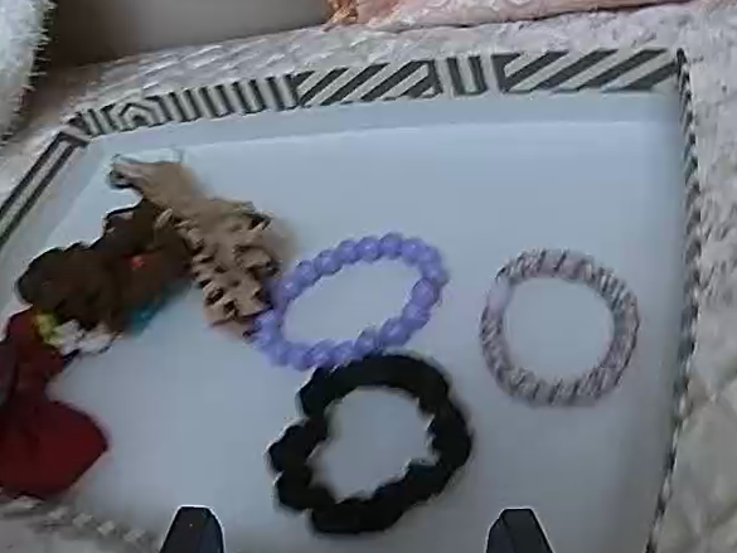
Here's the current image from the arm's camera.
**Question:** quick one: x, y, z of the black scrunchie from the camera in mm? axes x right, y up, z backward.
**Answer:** [26, -15, -249]

